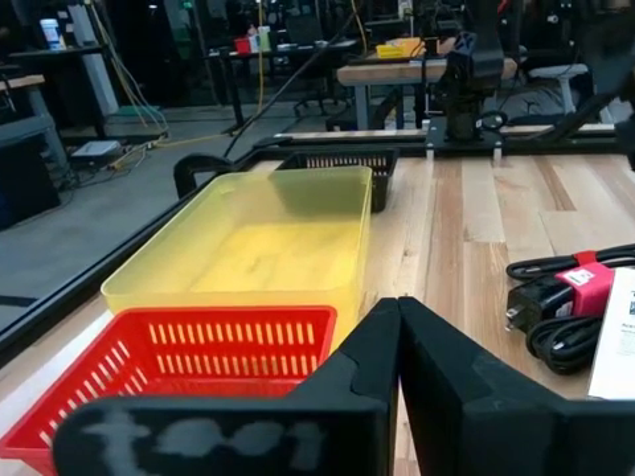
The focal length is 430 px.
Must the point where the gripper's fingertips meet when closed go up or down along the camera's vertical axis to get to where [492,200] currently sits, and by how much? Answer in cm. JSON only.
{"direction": "up", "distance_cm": 6.9}

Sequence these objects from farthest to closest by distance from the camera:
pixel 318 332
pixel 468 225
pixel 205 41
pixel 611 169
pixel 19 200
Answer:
pixel 205 41, pixel 19 200, pixel 611 169, pixel 468 225, pixel 318 332

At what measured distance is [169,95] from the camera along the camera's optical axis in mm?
4892

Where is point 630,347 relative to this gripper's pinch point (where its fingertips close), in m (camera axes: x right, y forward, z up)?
(0.163, 0.125, -0.045)

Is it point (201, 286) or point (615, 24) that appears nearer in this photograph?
point (615, 24)

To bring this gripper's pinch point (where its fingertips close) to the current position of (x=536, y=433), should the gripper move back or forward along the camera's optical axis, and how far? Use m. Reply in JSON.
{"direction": "back", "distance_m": 0.070}

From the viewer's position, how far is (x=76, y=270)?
91.03 inches

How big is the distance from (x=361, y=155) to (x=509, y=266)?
1.254ft

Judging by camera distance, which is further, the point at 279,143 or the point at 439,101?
the point at 279,143

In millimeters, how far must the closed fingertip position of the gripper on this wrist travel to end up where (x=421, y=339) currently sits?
29

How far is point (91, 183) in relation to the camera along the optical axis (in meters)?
3.646

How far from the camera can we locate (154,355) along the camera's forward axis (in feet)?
1.015

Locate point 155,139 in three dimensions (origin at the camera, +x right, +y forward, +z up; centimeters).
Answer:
(-158.6, 442.6, 97.5)

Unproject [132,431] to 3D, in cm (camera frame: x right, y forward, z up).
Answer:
(-1.5, 3.7, -1.6)

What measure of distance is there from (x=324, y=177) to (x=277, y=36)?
406.2 centimetres

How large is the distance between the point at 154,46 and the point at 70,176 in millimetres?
1834

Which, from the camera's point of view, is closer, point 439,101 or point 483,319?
point 483,319

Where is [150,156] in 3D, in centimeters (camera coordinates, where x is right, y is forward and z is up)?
(-154.0, 416.7, 75.6)

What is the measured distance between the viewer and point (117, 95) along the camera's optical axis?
456.8 cm

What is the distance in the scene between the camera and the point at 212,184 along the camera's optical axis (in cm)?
51.4

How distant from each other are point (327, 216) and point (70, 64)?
4.258 metres

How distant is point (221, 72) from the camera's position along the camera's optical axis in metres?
4.877

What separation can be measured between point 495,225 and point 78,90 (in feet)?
14.546

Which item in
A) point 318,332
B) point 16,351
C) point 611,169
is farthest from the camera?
point 611,169

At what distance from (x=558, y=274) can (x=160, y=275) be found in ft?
1.099

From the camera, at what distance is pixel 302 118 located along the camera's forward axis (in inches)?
176.71

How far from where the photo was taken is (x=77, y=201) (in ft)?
10.771
